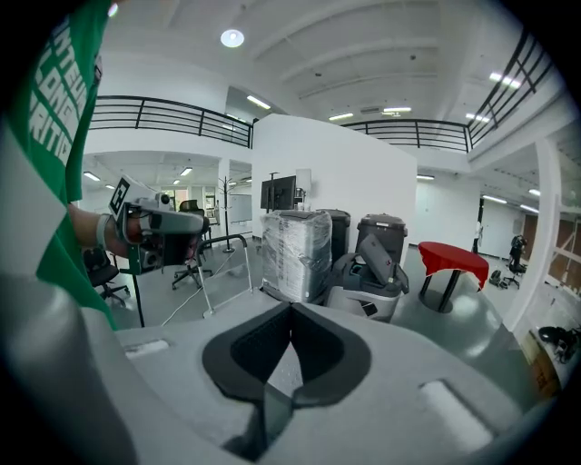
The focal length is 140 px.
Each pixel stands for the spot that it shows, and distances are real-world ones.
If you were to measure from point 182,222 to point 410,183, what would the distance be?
262.0 centimetres

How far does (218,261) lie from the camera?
251.8 centimetres

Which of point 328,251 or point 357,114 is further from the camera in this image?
point 357,114

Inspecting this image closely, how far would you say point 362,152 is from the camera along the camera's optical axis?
2.026 meters

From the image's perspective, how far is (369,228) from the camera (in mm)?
1485

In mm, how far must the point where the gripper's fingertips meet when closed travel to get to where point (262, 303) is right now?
1360

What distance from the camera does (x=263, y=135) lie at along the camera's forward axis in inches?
129.76

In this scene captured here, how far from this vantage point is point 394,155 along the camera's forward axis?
5.710ft

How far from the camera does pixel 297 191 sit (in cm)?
147.4

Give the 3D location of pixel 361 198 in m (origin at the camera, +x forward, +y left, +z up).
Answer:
(2.196, -1.205, 0.617)

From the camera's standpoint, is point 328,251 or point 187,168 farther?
point 187,168

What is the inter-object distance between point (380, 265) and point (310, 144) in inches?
106.98

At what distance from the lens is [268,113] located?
506.7 centimetres

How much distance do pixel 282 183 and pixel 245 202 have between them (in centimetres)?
200.9

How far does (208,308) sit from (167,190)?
7.822 meters

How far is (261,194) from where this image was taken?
10.840 ft

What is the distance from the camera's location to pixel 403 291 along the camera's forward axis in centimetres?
77.1

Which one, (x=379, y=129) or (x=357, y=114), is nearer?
(x=379, y=129)

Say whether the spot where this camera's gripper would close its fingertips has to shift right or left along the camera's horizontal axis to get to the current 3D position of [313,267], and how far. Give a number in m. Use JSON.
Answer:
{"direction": "right", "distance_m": 0.200}

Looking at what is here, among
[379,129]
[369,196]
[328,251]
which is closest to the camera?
[328,251]

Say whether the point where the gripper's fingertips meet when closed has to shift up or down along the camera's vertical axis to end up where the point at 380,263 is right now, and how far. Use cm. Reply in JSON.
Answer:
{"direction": "down", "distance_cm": 15.6}

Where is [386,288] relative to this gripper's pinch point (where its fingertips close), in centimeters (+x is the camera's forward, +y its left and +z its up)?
(64.8, -61.4, -29.7)

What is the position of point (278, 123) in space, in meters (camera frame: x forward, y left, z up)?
(2.939, 0.349, 2.792)

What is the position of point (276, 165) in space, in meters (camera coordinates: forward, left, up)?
(3.197, 0.386, 1.695)

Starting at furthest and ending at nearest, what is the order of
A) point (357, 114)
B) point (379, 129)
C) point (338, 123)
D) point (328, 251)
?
point (338, 123) > point (357, 114) > point (379, 129) > point (328, 251)

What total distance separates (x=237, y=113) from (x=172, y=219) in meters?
6.343

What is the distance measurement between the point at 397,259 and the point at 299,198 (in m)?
1.321
